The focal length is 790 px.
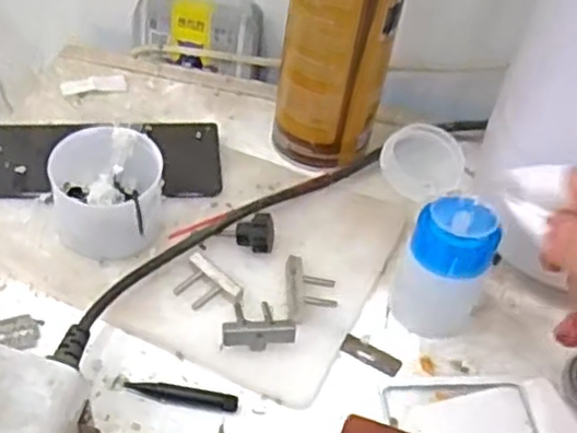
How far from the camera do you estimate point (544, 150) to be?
42.3 centimetres

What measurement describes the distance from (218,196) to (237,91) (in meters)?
0.120

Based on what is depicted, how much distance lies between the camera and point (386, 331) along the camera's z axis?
45.4 cm

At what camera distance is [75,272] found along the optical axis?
0.449 meters

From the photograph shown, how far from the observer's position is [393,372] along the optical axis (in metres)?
0.434

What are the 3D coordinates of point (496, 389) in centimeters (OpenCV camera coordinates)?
(10.5, 9.0, 42.9)

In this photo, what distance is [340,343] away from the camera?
17.23 inches

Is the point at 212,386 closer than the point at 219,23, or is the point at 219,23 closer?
the point at 212,386

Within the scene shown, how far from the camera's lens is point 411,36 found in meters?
0.578

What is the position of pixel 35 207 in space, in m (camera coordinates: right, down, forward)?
(-0.160, -0.007, 0.481)

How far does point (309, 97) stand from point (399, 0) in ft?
0.258

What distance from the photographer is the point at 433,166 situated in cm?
44.8

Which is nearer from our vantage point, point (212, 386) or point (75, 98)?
point (212, 386)

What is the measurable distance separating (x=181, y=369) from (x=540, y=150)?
21.2cm

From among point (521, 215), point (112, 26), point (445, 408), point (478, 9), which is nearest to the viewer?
point (521, 215)

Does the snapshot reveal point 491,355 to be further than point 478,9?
No

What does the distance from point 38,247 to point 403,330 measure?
21.6 centimetres

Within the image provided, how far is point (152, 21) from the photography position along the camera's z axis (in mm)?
593

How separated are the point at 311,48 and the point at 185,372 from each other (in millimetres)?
208

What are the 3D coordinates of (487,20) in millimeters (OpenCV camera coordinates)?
(124, -125, 550)

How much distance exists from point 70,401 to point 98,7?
37.9cm

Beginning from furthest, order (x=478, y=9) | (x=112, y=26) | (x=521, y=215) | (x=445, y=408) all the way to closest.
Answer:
(x=112, y=26)
(x=478, y=9)
(x=445, y=408)
(x=521, y=215)

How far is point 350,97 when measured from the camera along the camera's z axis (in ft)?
1.649
